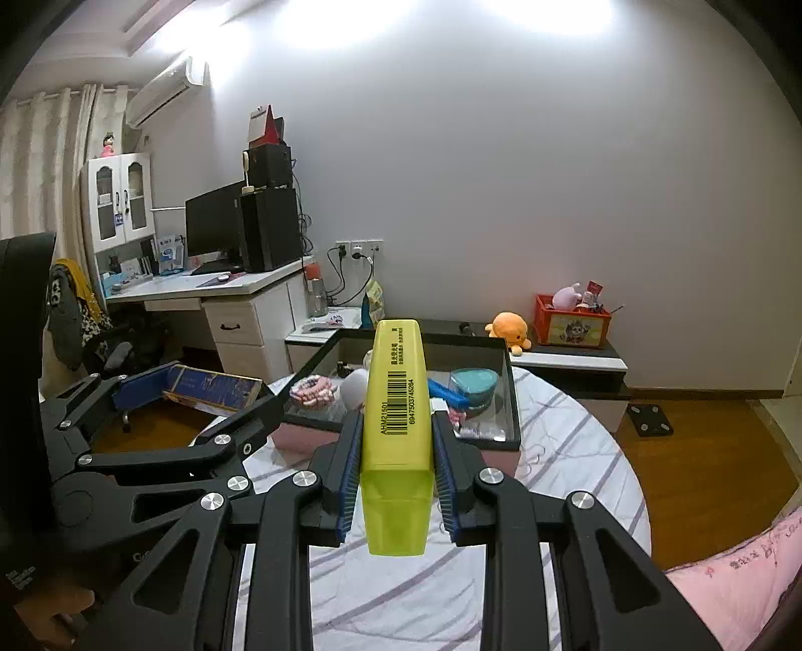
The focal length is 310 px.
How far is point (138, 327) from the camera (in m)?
1.44
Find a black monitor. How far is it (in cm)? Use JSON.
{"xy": [213, 213], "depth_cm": 136.5}
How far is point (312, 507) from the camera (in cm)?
7.0
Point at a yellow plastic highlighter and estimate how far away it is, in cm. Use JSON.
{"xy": [396, 475], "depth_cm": 9.2}
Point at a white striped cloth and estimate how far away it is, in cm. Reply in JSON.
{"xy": [419, 602], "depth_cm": 17.7}
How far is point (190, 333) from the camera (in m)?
2.08
